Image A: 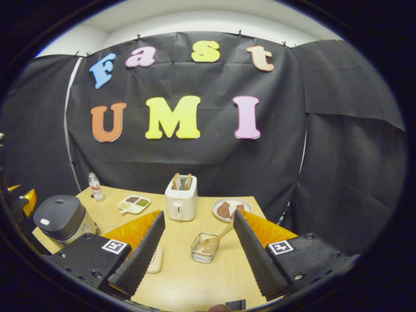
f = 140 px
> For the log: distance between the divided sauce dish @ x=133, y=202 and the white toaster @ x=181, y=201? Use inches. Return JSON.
{"estimate_in": 12.8}
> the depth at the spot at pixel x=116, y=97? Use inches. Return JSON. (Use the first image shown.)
{"estimate_in": 28.4}
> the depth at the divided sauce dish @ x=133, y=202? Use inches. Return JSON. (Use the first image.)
{"estimate_in": 25.5}
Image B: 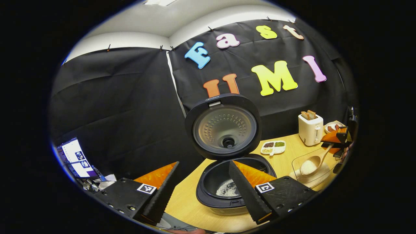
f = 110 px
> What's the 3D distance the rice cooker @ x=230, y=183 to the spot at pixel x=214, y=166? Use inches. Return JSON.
{"estimate_in": 4.0}
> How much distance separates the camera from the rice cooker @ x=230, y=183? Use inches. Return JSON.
{"estimate_in": 11.7}
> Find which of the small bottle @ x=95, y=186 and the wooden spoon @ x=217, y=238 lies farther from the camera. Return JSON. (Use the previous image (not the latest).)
{"estimate": "small bottle"}
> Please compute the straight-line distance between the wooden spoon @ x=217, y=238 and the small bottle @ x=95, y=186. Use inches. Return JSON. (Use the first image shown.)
{"estimate_in": 27.4}
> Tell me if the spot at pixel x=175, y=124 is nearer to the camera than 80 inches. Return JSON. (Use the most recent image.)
{"estimate": true}
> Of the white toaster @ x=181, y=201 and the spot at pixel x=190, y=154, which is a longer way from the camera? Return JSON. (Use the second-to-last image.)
{"estimate": "spot at pixel x=190, y=154"}
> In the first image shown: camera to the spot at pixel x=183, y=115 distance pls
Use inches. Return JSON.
{"estimate_in": 32.3}
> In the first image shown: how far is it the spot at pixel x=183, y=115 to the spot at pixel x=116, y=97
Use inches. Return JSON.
{"estimate_in": 20.1}
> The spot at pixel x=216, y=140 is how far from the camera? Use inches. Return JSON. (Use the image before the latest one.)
{"estimate_in": 33.1}
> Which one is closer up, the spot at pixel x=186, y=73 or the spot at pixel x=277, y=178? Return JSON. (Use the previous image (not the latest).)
{"estimate": "spot at pixel x=186, y=73"}
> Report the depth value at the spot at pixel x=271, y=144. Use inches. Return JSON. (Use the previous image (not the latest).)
{"estimate_in": 33.3}
